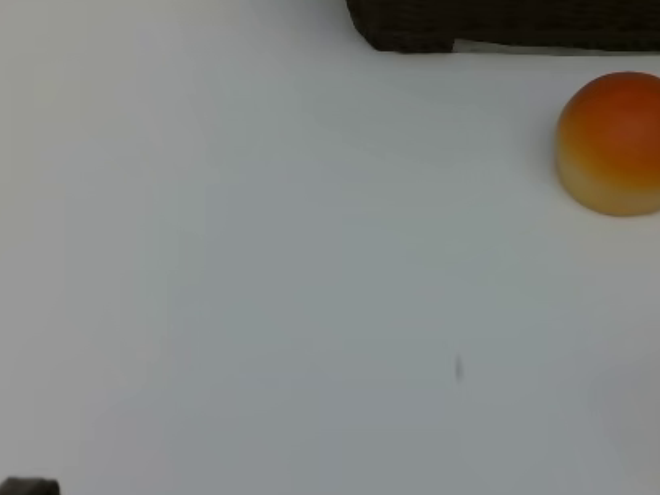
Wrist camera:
In this image, the depth of the surface at (281, 439) is roughly 39.5 cm.
The picture puts the surface at (162, 400) at a depth of 40.6 cm.
The real-world distance between the surface at (122, 420) and the surface at (281, 439) is approximately 6.6 cm.
As far as I can tell, the surface at (384, 290) is 43.9 cm from the camera.
The scene depth at the surface at (543, 330) is 42.5 cm.
From the lens, the surface at (268, 307) is about 43.3 cm away.
